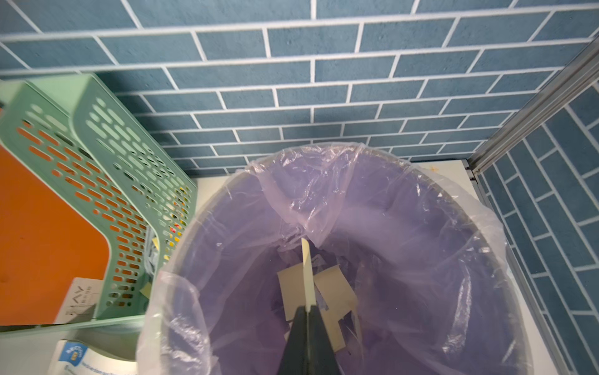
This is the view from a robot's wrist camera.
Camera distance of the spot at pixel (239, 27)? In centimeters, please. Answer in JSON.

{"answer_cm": 26.4}

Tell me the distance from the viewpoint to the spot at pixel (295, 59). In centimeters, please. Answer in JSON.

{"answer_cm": 30.3}

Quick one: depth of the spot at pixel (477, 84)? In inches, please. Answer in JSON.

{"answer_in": 14.3}

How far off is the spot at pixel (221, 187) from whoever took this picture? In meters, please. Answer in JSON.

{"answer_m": 0.179}

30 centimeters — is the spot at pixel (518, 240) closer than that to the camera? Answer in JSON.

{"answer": false}

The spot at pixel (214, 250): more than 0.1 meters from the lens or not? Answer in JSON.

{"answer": true}

